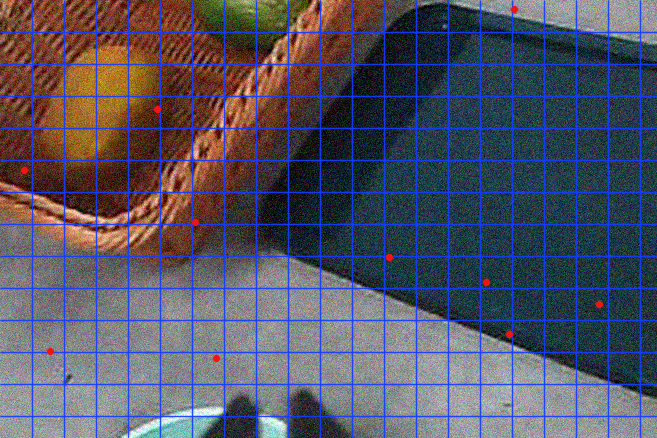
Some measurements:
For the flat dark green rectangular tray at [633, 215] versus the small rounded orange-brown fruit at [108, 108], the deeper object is the small rounded orange-brown fruit.
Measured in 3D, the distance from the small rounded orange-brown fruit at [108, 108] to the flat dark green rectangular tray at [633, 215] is 24.4 cm.
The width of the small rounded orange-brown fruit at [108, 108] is 5.5 cm.
